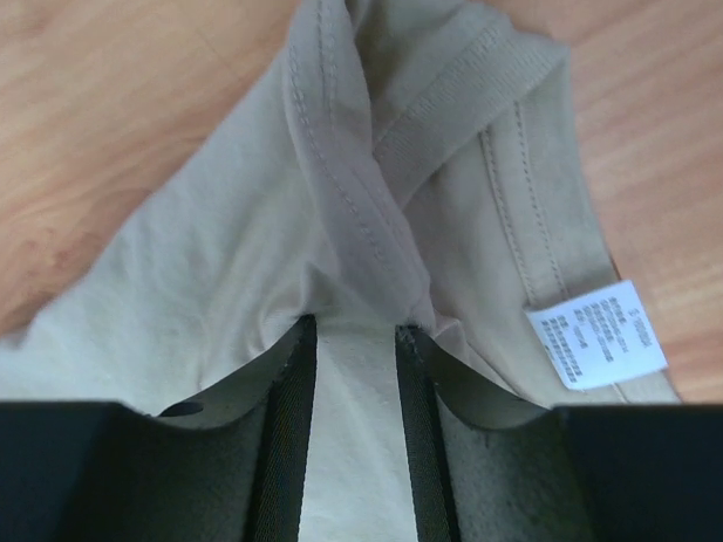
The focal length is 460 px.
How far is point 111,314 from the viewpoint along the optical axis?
0.163 meters

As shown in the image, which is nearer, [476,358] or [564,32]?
[564,32]

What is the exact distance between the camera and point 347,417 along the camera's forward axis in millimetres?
163

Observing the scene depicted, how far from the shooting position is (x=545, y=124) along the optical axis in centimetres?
11.7

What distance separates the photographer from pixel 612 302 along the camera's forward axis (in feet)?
0.415

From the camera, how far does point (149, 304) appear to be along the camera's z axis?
0.159 metres

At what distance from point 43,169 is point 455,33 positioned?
0.135 metres

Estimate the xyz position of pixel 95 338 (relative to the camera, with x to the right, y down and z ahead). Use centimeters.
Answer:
(-10.0, 2.6, 16.9)

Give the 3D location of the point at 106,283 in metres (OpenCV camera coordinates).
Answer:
(-0.090, 0.005, 0.158)

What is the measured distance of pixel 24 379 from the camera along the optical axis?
0.186 m

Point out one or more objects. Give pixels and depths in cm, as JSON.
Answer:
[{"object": "white label", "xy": [597, 335], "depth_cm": 13.1}]

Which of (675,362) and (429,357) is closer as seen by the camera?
(429,357)

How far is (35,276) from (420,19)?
0.161 meters

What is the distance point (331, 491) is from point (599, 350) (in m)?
0.115

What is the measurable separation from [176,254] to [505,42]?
0.115m

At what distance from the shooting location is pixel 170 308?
6.29 inches

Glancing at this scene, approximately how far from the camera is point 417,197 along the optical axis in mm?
132

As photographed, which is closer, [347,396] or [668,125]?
[668,125]
